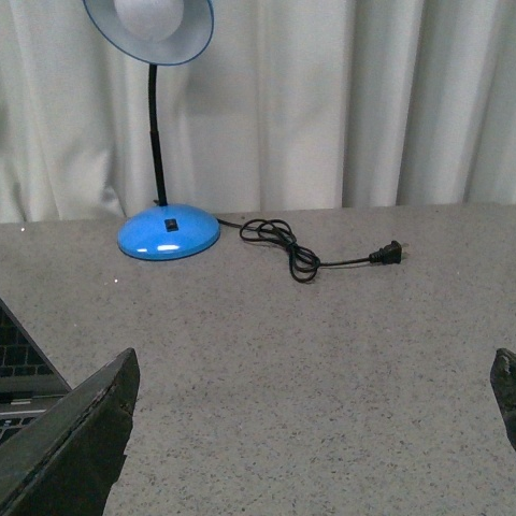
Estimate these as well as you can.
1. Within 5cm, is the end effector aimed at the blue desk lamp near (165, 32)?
No.
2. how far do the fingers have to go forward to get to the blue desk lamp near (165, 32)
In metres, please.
Something like 0.376m.
